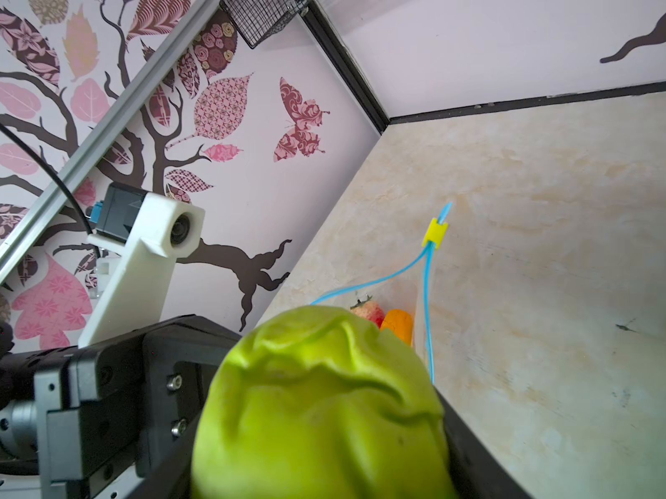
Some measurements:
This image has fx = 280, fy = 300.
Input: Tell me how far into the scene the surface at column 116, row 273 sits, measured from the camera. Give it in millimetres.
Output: 147 millimetres
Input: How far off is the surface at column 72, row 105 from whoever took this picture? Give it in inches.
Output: 17.7 inches
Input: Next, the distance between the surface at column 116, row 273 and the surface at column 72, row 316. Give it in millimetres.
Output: 547 millimetres
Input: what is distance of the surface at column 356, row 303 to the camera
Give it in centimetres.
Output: 49.7 centimetres
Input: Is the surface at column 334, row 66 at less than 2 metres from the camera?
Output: yes
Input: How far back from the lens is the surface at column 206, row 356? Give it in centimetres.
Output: 14.7 centimetres
